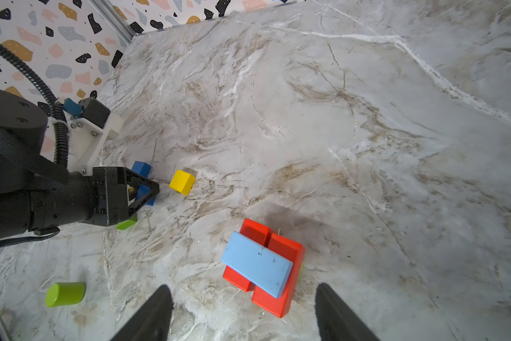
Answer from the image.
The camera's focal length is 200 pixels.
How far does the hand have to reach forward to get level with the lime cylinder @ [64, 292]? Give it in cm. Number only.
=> 14.0
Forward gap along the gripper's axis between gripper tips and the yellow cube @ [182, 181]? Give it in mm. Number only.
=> 214
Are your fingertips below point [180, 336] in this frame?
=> no
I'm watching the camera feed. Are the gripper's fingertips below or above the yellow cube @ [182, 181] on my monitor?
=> below
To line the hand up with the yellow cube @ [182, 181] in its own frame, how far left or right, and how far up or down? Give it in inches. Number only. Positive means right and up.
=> (-3.5, -2.2)
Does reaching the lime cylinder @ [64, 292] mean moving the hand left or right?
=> left
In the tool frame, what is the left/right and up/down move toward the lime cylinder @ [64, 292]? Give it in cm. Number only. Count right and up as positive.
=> (-26.6, -19.1)
